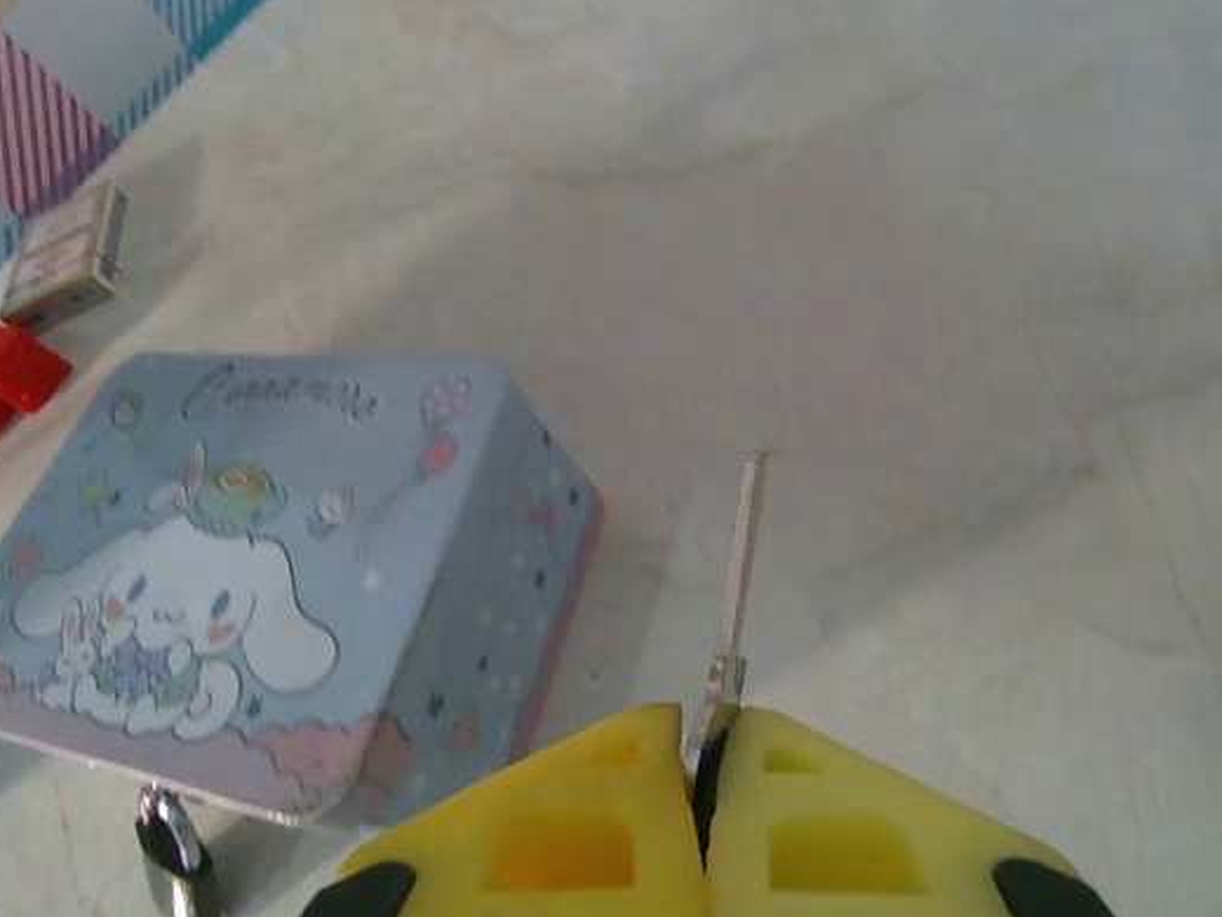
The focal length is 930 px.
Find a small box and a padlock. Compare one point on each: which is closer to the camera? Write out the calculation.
Small box: at (69, 252), depth ≈ 50.7 cm
Padlock: at (172, 854), depth ≈ 26.6 cm
Comparison: 26.6 < 50.7
Answer: padlock
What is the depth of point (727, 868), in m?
0.063
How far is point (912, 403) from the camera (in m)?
0.302
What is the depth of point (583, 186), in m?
0.419
